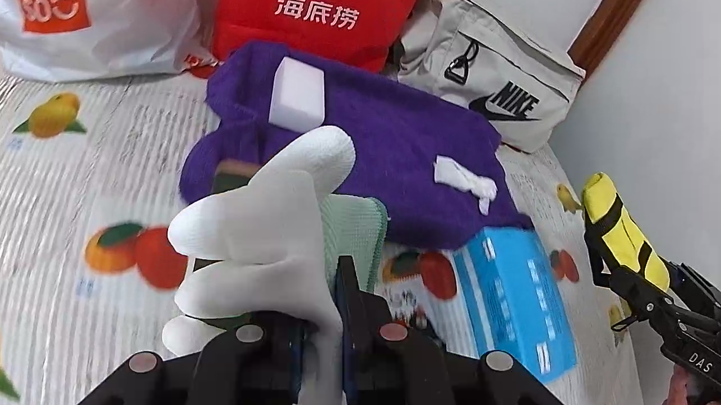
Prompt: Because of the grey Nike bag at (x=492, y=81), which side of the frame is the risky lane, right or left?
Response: Right

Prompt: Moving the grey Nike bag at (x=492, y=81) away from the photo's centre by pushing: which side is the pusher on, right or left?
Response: Left

